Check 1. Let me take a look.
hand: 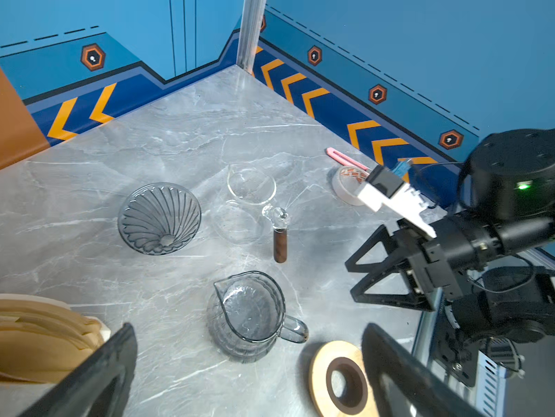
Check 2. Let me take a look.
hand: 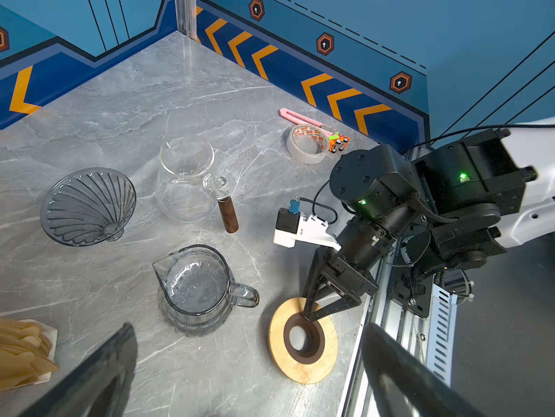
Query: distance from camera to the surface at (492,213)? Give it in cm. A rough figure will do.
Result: roughly 25 cm
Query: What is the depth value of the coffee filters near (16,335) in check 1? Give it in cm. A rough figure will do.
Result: roughly 19 cm
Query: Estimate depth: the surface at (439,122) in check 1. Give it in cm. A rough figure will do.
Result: roughly 60 cm
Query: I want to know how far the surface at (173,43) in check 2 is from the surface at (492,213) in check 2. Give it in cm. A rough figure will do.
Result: roughly 74 cm
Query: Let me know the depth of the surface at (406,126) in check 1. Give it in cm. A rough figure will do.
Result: roughly 64 cm
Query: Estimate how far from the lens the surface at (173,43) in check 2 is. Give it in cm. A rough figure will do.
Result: roughly 60 cm
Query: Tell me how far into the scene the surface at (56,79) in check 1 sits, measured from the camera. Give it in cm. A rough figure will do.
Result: roughly 37 cm
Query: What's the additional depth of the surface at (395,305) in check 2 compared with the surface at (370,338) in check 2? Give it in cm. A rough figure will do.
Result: roughly 34 cm
